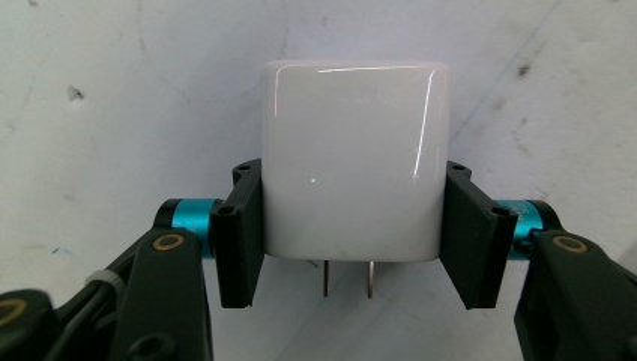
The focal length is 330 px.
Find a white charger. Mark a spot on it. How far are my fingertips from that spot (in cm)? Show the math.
Where the fingertips would meet: pixel (346, 202), depth: about 11.4 cm
White charger: pixel (356, 113), depth: about 7.2 cm
Ahead = object depth - fingertip depth = 7.2 - 11.4 = -4.2 cm
Right of the fingertips: about -0.1 cm
Down from the fingertips: about -2.2 cm
Straight-line distance = sqrt(ahead^2 + right^2 + down^2) = sqrt((-4.2)^2 + (-0.1)^2 + (-2.2)^2) = 4.7 cm
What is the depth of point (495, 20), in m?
0.103
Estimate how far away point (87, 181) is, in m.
0.116
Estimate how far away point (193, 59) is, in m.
0.108
